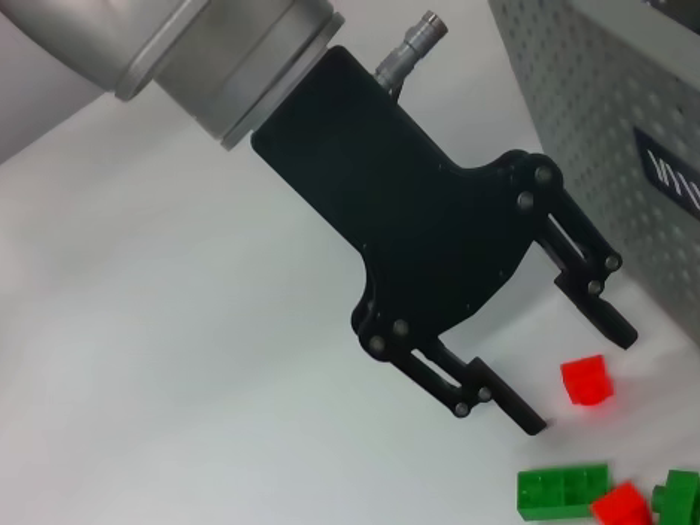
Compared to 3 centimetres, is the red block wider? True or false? false
